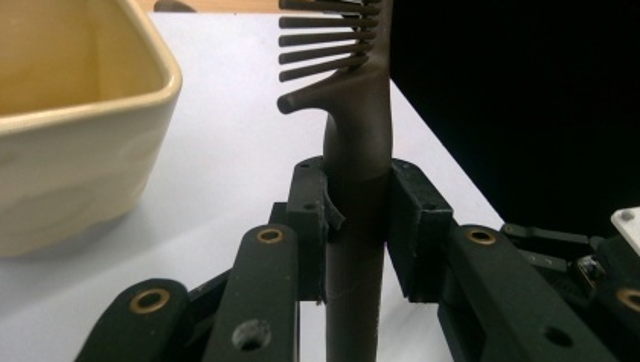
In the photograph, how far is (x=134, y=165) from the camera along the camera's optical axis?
147 millimetres

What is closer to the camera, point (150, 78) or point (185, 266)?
point (150, 78)

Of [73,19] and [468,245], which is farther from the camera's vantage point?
[73,19]

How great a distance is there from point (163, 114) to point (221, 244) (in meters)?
0.117

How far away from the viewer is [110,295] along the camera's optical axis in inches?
6.87

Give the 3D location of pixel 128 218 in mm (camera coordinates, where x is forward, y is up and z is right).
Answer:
(199, -23, -116)

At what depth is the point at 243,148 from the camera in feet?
0.898

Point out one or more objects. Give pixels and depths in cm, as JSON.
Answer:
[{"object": "cream-yellow container", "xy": [75, 143], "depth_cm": 11.0}, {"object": "comb", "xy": [360, 127], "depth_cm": 8.7}]

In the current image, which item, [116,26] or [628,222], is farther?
[628,222]

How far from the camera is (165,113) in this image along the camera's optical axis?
0.129 m

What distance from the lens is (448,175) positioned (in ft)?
1.417

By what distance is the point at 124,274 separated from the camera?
18.3cm

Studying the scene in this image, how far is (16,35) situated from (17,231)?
0.087 m

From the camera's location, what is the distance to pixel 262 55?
0.352 m

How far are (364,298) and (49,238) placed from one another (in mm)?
155

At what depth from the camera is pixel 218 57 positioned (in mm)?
313

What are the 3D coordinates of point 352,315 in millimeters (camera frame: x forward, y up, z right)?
(108, -44, 11)

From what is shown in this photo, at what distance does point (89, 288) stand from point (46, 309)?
1.8 cm
